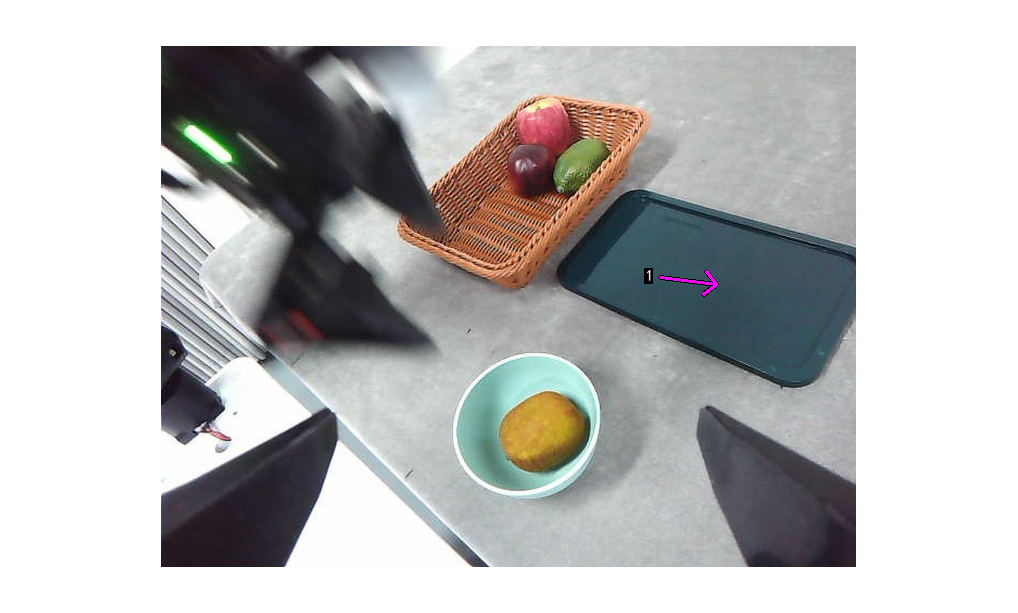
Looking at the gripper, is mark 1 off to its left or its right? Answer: Right
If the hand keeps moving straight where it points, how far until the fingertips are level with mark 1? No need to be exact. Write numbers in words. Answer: Thirty-five centimetres
